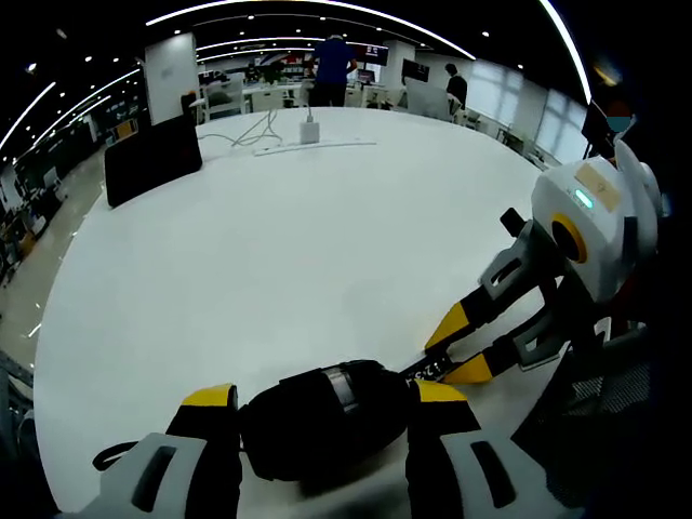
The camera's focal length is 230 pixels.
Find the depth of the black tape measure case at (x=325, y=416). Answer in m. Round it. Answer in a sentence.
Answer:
The camera is separated from the black tape measure case at (x=325, y=416) by 0.07 meters.
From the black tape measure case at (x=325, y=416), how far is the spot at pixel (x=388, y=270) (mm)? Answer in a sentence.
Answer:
Taking depth into account, the black tape measure case at (x=325, y=416) and the spot at pixel (x=388, y=270) are 179 millimeters apart.
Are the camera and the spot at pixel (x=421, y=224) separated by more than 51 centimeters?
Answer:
No.
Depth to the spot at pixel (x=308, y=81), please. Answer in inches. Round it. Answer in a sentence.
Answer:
The range from the camera to the spot at pixel (x=308, y=81) is 90 inches.
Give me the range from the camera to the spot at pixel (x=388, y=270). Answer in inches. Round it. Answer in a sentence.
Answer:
The range from the camera to the spot at pixel (x=388, y=270) is 9 inches.
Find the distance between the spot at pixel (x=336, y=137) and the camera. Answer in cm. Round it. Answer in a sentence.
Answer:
Along the camera's viewing axis, the spot at pixel (x=336, y=137) is 52 centimeters out.
